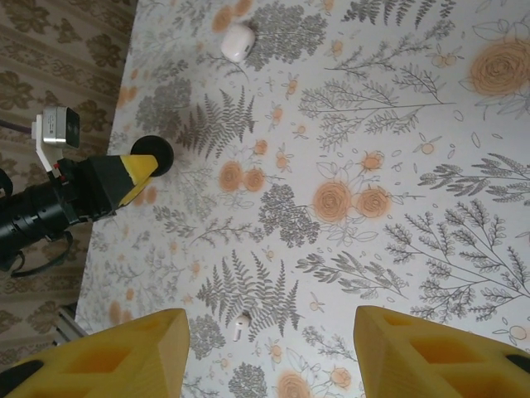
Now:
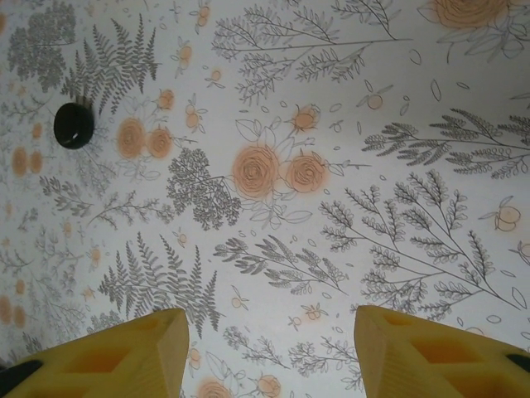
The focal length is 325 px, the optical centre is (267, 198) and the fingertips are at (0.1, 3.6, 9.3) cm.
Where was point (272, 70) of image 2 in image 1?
[345, 125]
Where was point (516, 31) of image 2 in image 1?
out of view
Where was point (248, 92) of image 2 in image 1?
[326, 142]
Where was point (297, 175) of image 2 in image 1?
[366, 204]
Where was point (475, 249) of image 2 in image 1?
[514, 262]
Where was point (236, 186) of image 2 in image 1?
[316, 212]
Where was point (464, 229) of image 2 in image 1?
[503, 245]
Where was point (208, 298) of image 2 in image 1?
[290, 302]
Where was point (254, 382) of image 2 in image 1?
[328, 374]
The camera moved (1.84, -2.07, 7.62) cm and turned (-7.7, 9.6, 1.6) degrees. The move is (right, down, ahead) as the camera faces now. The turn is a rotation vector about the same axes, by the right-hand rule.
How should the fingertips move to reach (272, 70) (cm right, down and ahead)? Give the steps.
In image 1: (345, 125)
Lens distortion: small, but the point shifts too little to triangulate reliably
Depth ≈ 24.2 cm
Right of the camera = (x - centre x) · depth / focal length = (272 - 267) · 24.2 / 325 = 0.4 cm
Down from the camera = (y - centre y) · depth / focal length = (70 - 198) · 24.2 / 325 = -9.5 cm
Offset = (right, down, depth) - fingertips = (0.4, -9.5, 24.2) - (0.1, 3.6, 9.3) = (0.3, -13.1, 14.9) cm
Is that point where the fingertips would close? no
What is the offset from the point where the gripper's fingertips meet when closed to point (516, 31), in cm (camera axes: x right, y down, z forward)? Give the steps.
In image 1: out of view, so can't triangulate
Depth ≈ 17.1 cm
Right of the camera ≈ 13.3 cm
Down from the camera ≈ -8.9 cm
Offset = (right, down, depth) - fingertips = (13.3, -8.9, 17.1) - (0.1, 3.6, 9.3) = (13.2, -12.5, 7.8) cm
Is that point where the fingertips would close? no
